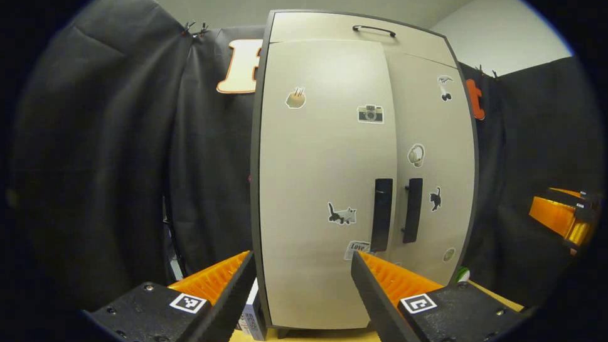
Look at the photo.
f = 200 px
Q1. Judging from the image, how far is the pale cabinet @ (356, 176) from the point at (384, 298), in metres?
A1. 0.287 m

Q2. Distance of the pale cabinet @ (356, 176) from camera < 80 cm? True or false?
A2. true

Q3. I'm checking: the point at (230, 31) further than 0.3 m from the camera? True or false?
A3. true

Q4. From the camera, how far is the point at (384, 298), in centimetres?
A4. 7.8 cm

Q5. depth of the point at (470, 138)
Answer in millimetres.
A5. 377 mm

